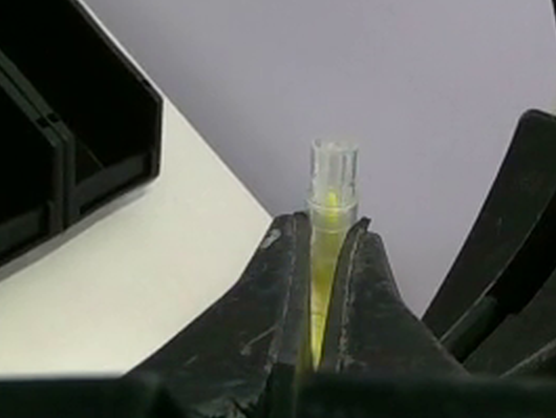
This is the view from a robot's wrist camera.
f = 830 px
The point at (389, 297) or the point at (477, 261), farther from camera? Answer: Probably the point at (477, 261).
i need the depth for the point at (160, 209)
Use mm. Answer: Roughly 675 mm.
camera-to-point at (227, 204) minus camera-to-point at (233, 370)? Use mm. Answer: 659 mm, approximately.
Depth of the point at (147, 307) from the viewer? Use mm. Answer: 600 mm or so.
